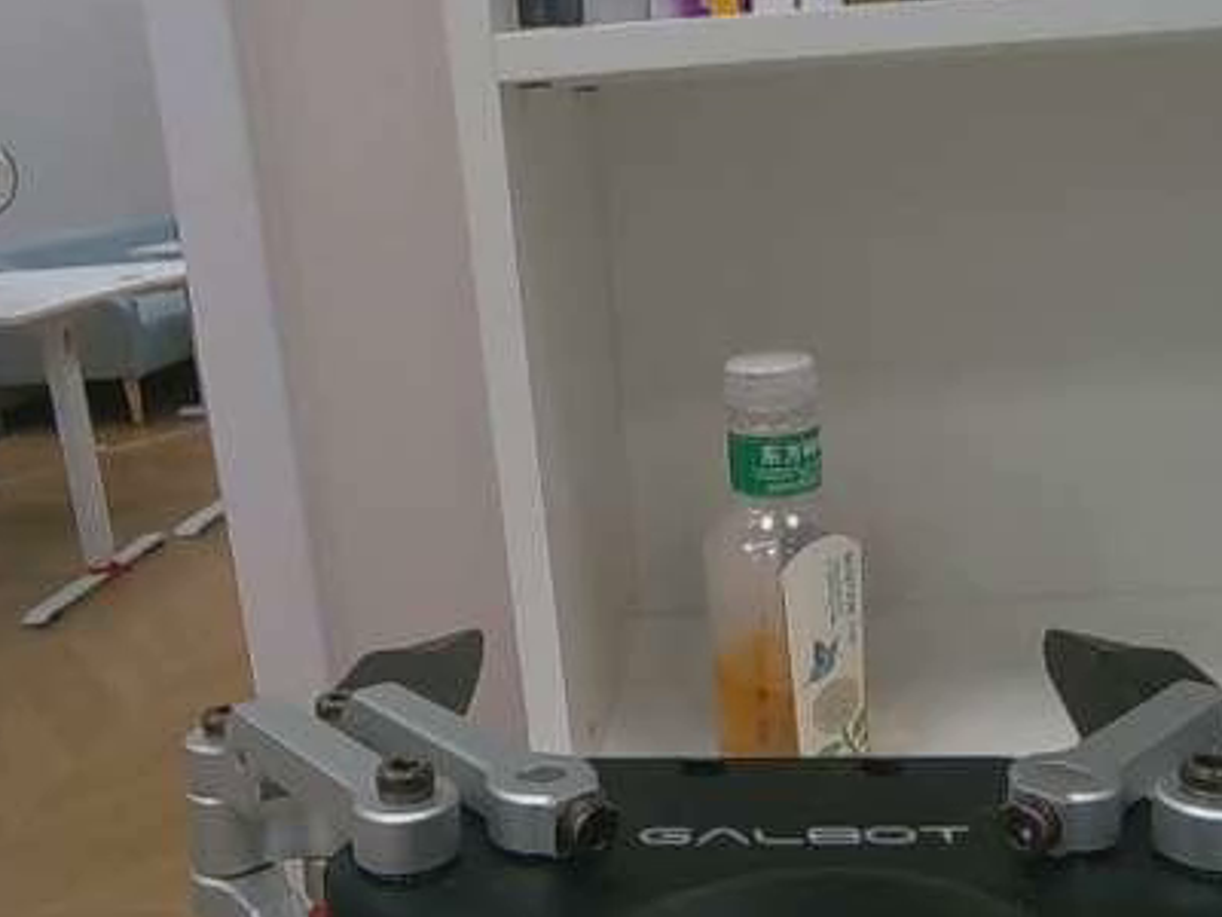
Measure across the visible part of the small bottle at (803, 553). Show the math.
Real span: about 6.7 cm
Edges: (706, 557), (858, 551)
Span in the image = sqrt((858 - 706)^2 + (557 - 551)^2) = 152 px
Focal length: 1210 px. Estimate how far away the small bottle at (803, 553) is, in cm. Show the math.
Distance = focal length * real span / span in the image = 1210 * 6.7 / 152 = 53.3 cm
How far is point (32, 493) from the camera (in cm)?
389.4
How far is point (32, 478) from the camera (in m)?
4.058
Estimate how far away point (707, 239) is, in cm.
71.0
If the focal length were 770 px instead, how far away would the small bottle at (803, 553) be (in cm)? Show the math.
Distance = focal length * real span / span in the image = 770 * 6.7 / 152 = 33.9 cm
